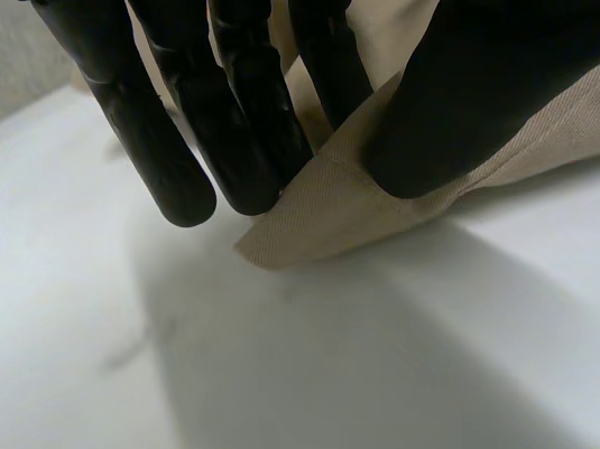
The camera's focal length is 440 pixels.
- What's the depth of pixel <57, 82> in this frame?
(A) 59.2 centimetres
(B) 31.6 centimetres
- A
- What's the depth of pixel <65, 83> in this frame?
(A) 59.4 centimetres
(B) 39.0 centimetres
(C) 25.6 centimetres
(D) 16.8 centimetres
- A
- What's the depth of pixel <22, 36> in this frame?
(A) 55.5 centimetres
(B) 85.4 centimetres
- A
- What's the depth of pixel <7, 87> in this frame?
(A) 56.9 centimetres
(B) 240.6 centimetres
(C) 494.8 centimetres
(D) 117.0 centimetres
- A
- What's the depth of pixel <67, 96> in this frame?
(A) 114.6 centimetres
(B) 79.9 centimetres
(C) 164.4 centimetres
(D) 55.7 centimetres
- D
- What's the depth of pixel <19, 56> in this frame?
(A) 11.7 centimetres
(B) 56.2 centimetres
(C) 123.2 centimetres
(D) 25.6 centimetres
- B
